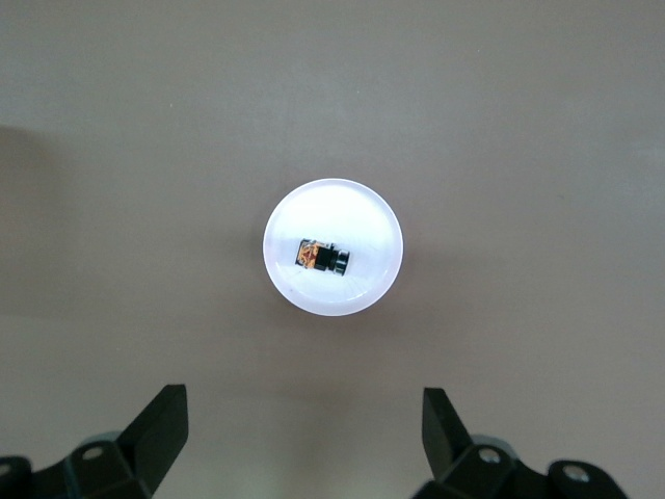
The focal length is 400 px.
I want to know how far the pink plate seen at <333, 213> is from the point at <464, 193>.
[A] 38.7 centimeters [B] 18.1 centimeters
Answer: B
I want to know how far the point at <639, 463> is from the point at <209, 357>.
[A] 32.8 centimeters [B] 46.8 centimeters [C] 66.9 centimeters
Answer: C
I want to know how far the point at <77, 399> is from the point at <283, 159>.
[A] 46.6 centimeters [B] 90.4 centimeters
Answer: A
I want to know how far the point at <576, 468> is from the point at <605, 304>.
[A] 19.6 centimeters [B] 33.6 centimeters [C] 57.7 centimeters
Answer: C
